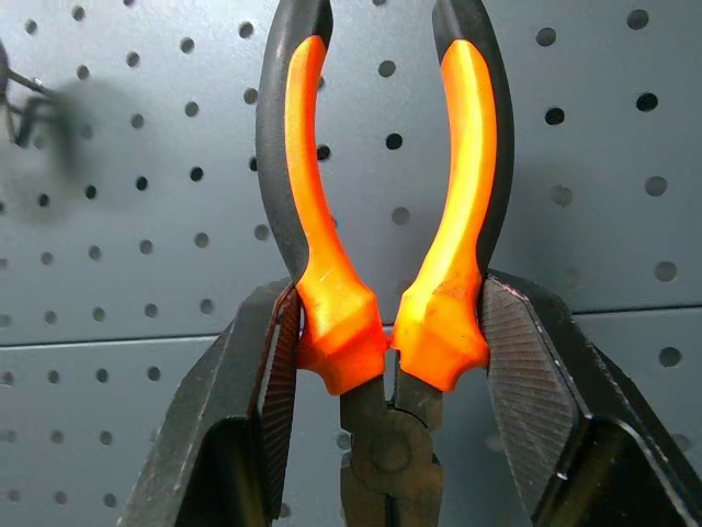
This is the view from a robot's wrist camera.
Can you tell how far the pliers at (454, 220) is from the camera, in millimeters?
85 millimeters
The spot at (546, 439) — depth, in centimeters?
6.5 centimeters
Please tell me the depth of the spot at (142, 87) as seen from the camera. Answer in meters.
0.196 meters
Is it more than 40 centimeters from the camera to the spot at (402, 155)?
no
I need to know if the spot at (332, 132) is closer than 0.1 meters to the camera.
no
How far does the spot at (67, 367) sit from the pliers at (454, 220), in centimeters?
20.6 centimeters
